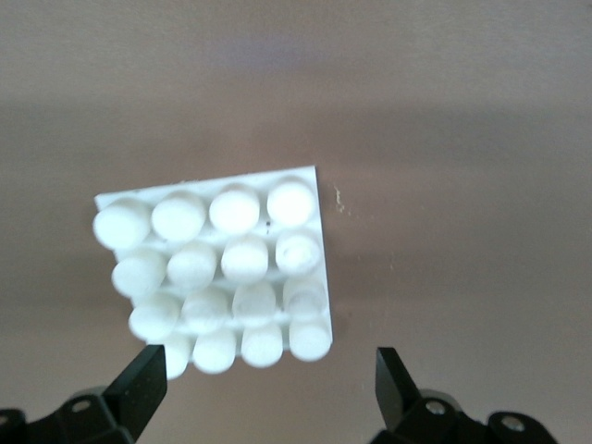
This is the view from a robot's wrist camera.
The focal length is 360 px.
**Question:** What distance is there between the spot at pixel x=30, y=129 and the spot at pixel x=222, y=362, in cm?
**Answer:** Approximately 17.8 centimetres

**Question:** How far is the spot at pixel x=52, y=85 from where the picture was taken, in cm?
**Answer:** Approximately 18.9 centimetres

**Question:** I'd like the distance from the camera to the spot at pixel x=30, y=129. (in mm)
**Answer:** Approximately 196 millimetres

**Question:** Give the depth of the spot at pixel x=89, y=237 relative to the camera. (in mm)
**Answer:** Approximately 222 millimetres

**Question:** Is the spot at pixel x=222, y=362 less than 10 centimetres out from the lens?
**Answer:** No

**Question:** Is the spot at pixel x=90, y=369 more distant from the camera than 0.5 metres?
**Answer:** No

